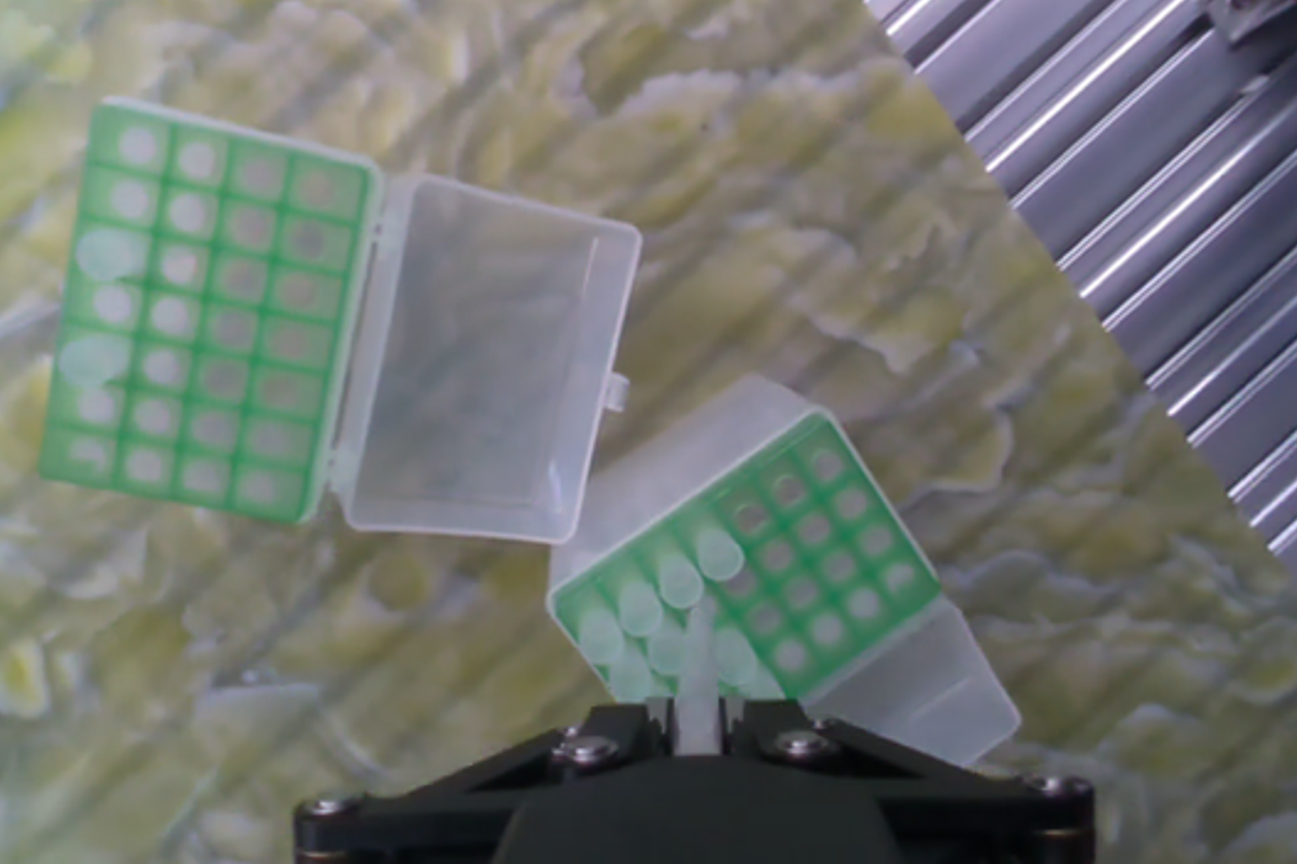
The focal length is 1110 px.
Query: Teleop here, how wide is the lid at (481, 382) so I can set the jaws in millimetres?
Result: roughly 103 millimetres
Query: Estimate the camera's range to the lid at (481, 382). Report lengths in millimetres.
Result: roughly 510 millimetres
